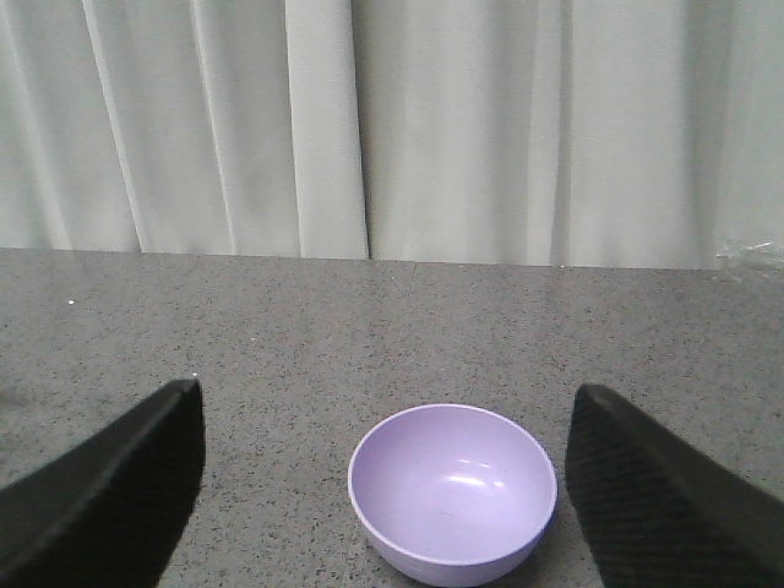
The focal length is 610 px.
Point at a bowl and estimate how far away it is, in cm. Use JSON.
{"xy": [452, 494], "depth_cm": 43.4}
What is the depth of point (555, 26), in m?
0.69
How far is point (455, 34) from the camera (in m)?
0.69
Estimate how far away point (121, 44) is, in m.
0.73
